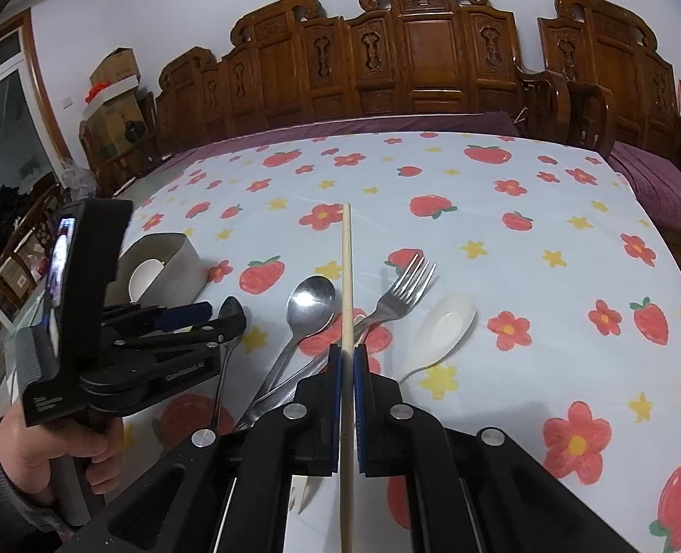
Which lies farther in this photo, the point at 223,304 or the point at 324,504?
the point at 223,304

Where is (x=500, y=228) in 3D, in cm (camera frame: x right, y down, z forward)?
(16.4, -5.0, 26.7)

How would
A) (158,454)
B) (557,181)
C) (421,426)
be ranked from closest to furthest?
(421,426)
(158,454)
(557,181)

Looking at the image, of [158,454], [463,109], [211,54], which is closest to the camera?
[158,454]

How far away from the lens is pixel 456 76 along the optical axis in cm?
87.0

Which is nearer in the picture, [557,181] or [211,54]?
[557,181]

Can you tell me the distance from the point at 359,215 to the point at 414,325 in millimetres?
164

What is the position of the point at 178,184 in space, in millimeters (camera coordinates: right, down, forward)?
(-409, -234, 634)

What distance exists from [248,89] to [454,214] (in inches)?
56.08

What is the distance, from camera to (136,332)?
0.596 ft

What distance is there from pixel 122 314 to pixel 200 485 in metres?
0.19

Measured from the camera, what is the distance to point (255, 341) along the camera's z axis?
9.05 inches

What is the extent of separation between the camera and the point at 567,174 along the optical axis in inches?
12.67

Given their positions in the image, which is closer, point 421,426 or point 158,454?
point 421,426

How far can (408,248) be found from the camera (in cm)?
27.3

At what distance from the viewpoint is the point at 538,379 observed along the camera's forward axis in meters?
0.15

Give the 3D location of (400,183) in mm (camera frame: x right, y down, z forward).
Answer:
(78, -124, 369)

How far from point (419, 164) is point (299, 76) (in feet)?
3.52

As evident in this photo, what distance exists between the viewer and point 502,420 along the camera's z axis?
0.470 feet

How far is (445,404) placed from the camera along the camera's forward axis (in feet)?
0.53

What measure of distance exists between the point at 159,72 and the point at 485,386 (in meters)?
2.32

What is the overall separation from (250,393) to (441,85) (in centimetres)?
118.8

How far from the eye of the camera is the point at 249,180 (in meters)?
0.50
